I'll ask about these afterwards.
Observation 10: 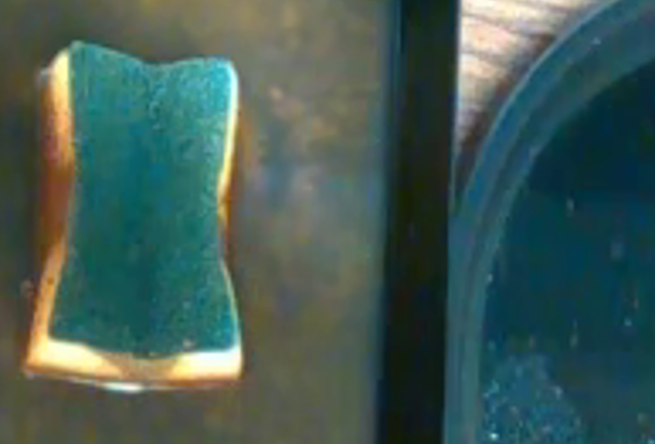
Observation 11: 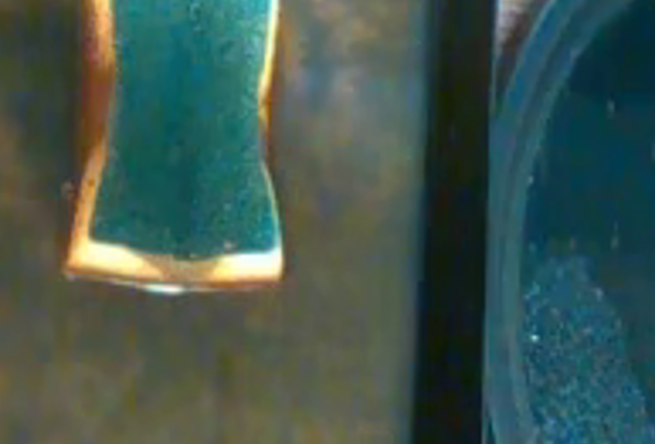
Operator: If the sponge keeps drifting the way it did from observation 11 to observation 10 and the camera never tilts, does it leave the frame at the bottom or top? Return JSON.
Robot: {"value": "bottom"}
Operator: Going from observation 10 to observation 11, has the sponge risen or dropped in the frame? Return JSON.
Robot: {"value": "risen"}
